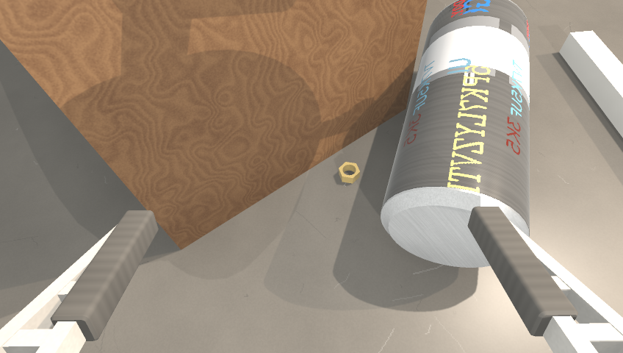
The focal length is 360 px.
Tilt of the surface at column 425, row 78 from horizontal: 57 degrees
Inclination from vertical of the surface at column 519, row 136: 49 degrees
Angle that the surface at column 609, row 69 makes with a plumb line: 90 degrees
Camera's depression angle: 54 degrees
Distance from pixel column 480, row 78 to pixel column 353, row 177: 2.8 in
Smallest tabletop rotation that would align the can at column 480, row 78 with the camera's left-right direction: 71 degrees
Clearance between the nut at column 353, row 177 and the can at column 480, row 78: 0.8 in
